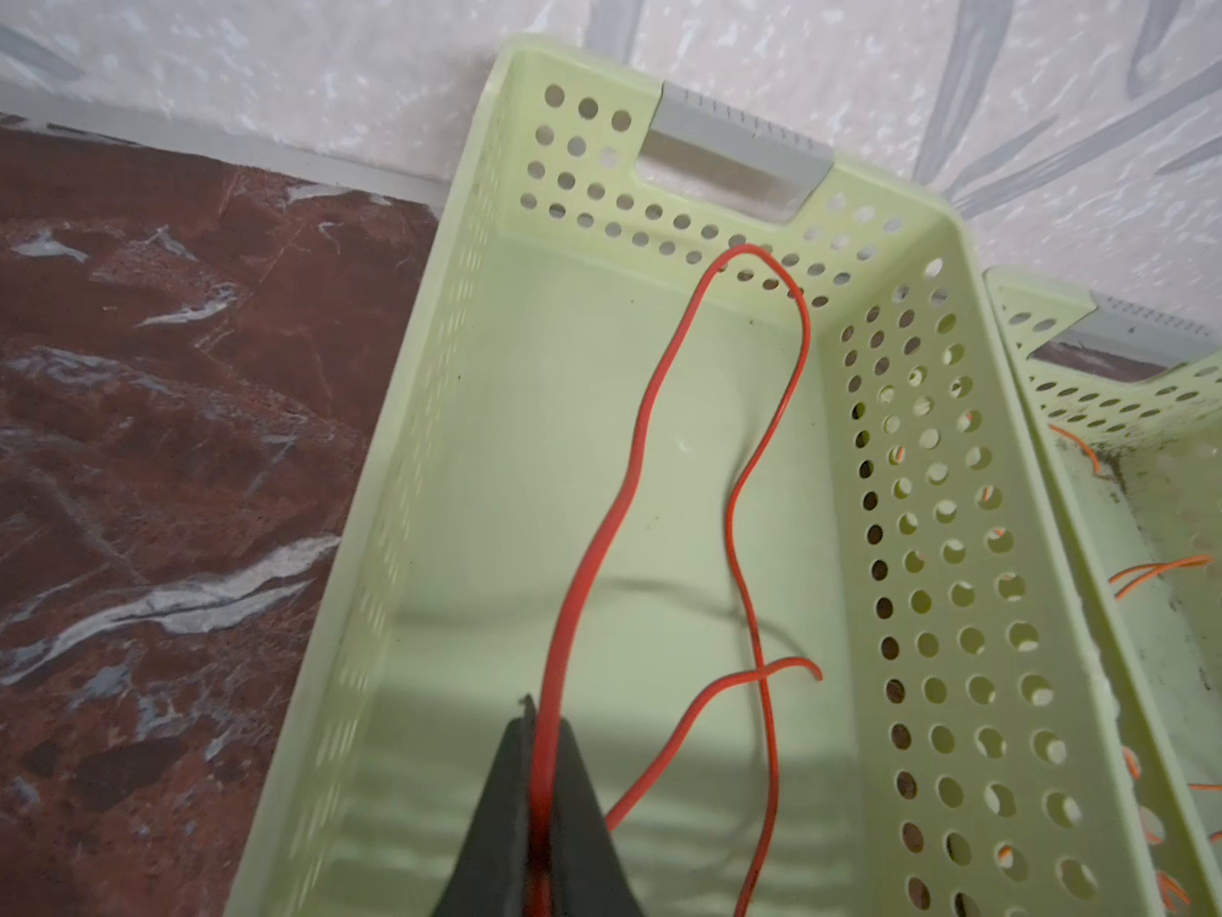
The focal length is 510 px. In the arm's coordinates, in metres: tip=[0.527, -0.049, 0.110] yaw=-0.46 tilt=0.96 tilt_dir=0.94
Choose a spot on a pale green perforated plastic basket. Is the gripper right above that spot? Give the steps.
Pale green perforated plastic basket: pixel (945, 746)
Spot straight below the gripper: (468, 748)
Error right in the image ≈ 0.159 m
Error up in the image ≈ -0.001 m
Image right, in the arm's axes = (cos(yaw), sin(yaw)) = (cos(-0.46), sin(-0.46)) = (0.896, -0.444)
Image up, in the arm's axes = (-sin(yaw), cos(yaw)) = (0.444, 0.896)
Move = error right × image right + error up × image up = 0.159 × (0.896, -0.444) + (-0.001) × (0.444, 0.896) = (0.142, -0.071) m
Target = tip + move = (0.527, -0.049) + (0.142, -0.071) = (0.669, -0.120) m
Length of the move = √(0.142² + (-0.071)²) = 0.159 m
Lined up (within 0.02 m)? 0.159 ≥ 0.02, so no
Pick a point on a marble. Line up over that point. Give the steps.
Marble: pixel (105, 326)
Spot straight below the gripper: (468, 748)
Error right in the image ≈ -0.150 m
Error up in the image ≈ 0.138 m
Image right, in the arm's axes = (cos(yaw), sin(yaw)) = (cos(-0.46), sin(-0.46)) = (0.896, -0.444)
Image up, in the arm's axes = (-sin(yaw), cos(yaw)) = (0.444, 0.896)
Move = error right × image right + error up × image up = -0.150 × (0.896, -0.444) + 0.138 × (0.444, 0.896) = (-0.073, 0.190) m
Target = tip + move = (0.527, -0.049) + (-0.073, 0.190) = (0.454, 0.141) m
Length of the move = √((-0.073)² + 0.190²) = 0.204 m
Lined up before moving (within 0.02 m)? 0.204 ≥ 0.02, so no
